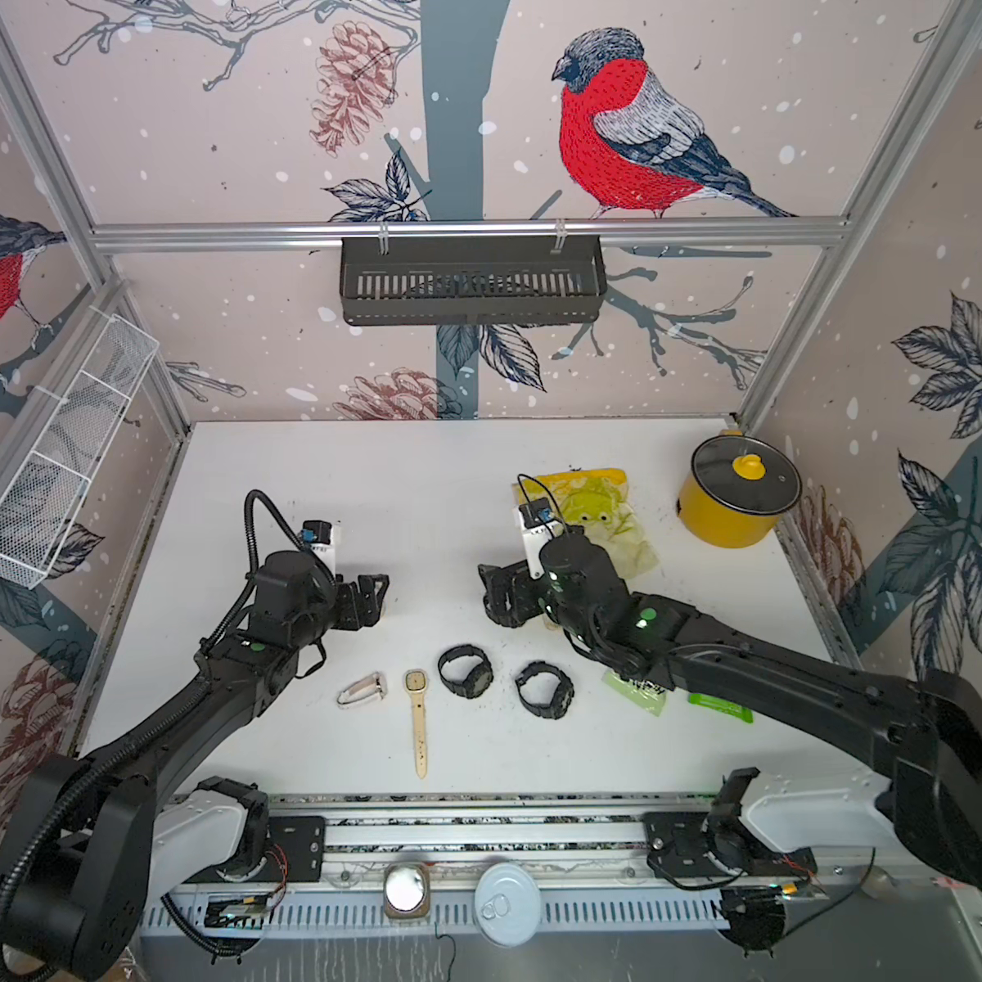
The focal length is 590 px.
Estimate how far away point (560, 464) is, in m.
1.160
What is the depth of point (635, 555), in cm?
101.4
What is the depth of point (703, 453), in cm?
102.5
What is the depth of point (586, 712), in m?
0.865
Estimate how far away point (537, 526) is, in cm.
70.3
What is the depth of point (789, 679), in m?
0.494
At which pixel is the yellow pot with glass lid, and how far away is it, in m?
(735, 489), 0.972 m
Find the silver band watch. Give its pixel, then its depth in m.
(371, 686), 0.879 m
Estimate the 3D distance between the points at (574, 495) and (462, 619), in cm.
32.2
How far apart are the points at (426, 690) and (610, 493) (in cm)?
48.9
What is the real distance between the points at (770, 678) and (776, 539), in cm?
63.6
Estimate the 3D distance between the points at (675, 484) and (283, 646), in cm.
79.9
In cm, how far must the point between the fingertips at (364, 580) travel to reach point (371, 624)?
10.1
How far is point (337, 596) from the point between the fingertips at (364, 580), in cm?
10.4
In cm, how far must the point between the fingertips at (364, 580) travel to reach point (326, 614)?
13.2
